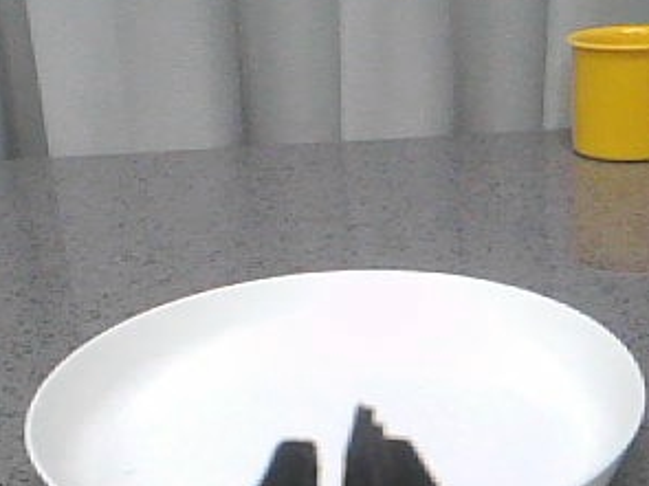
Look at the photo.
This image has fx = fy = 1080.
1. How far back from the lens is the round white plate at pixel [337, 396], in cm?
36.4 cm.
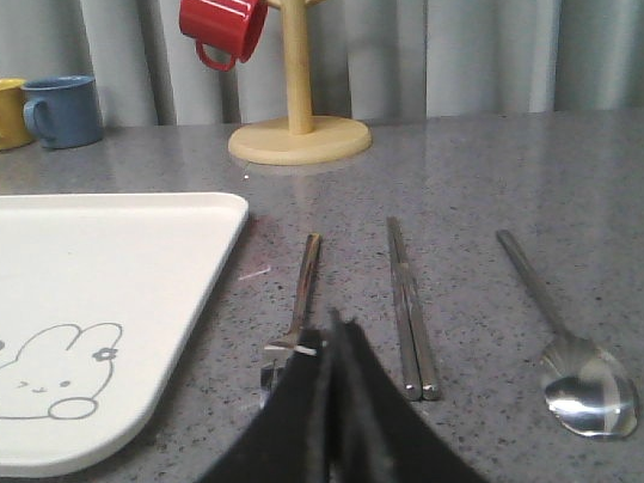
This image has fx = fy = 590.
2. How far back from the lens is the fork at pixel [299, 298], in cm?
32.4 cm.
